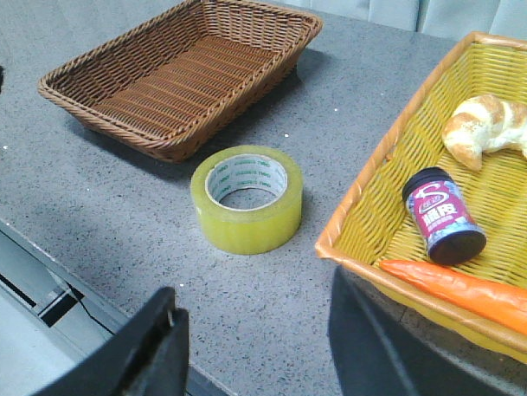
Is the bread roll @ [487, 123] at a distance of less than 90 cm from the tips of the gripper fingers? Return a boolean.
true
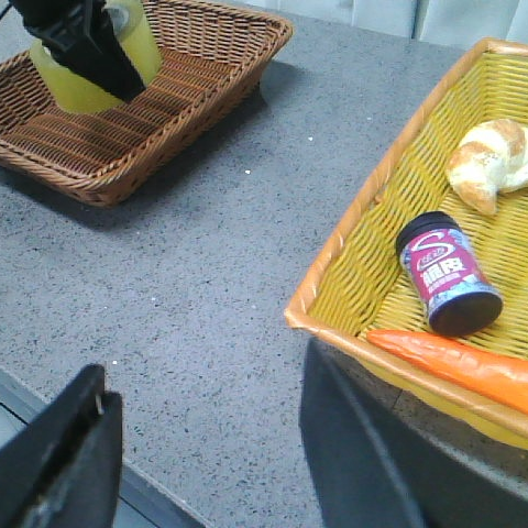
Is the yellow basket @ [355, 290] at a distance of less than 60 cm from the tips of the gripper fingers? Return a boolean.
true
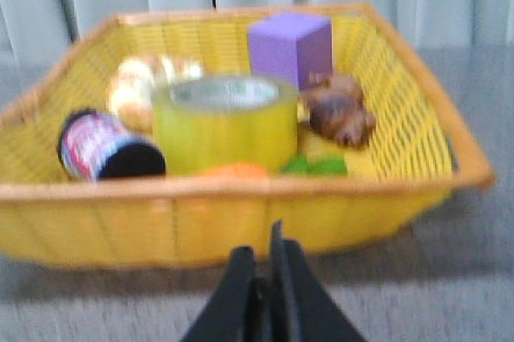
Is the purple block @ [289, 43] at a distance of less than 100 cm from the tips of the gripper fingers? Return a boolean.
true
